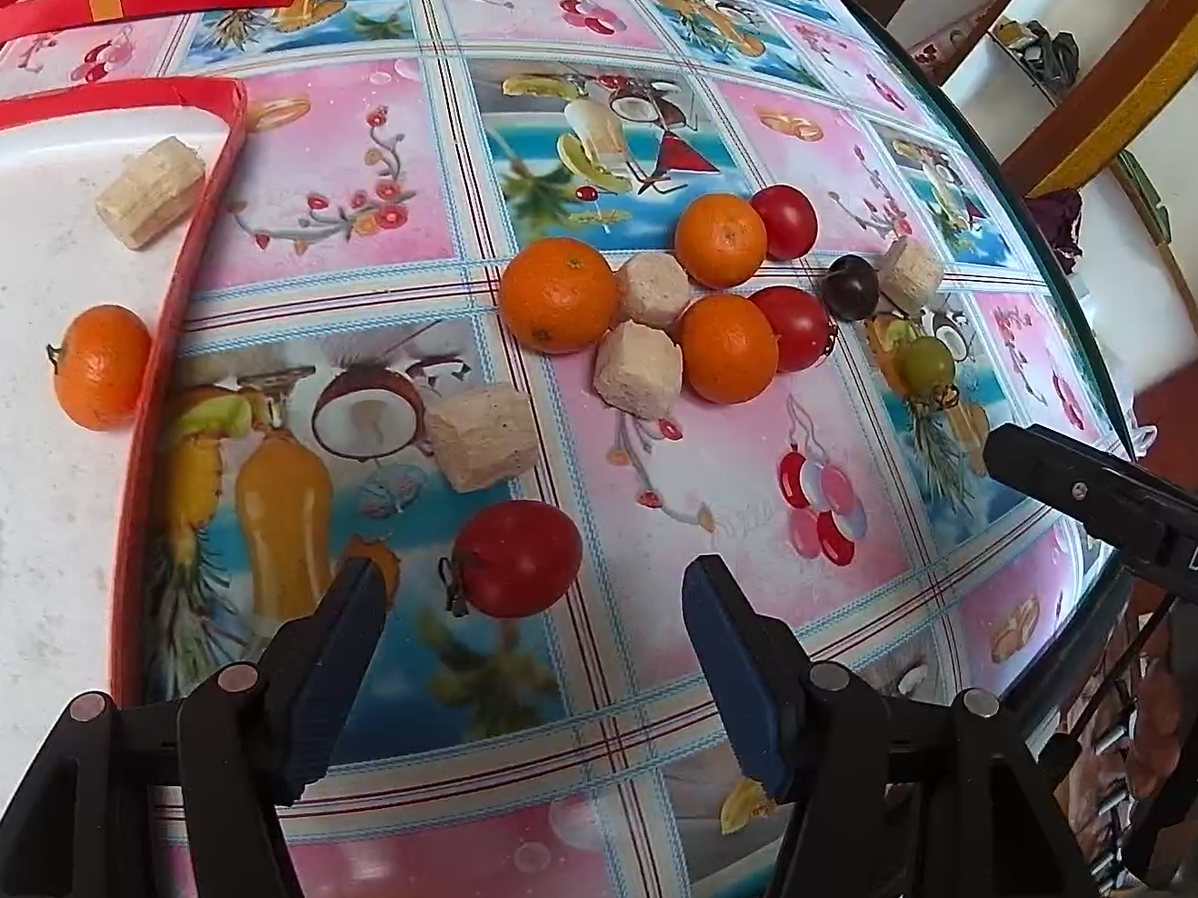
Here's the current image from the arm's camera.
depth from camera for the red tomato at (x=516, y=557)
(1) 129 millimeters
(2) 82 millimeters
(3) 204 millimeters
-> 1
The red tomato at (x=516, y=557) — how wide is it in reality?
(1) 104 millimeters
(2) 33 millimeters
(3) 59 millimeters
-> 2
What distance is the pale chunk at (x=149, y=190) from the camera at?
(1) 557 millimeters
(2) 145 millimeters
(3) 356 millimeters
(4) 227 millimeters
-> 2
